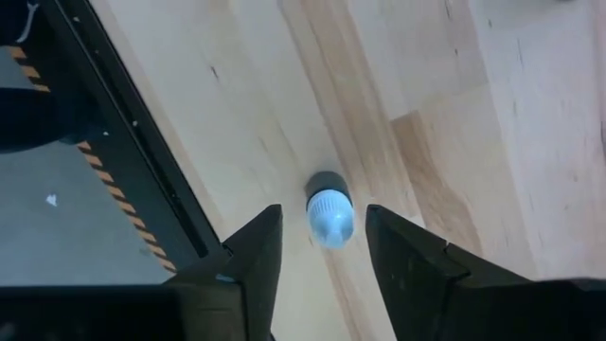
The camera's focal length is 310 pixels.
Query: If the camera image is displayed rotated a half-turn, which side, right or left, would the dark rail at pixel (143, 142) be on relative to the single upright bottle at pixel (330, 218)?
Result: right
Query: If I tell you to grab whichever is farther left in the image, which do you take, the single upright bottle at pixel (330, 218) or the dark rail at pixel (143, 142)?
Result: the dark rail
